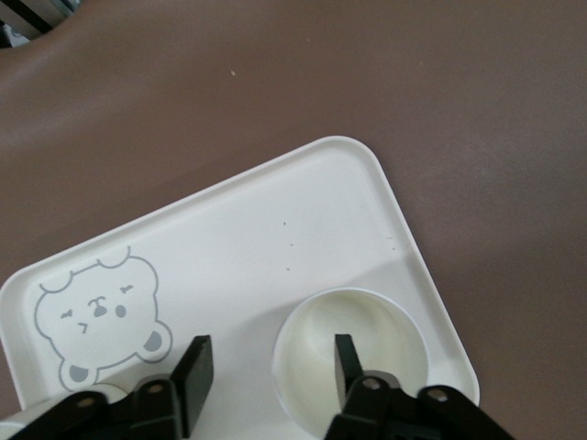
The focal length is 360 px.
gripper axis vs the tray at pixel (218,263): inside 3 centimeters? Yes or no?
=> No.
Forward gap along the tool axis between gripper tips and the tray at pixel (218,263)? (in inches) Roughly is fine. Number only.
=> 4
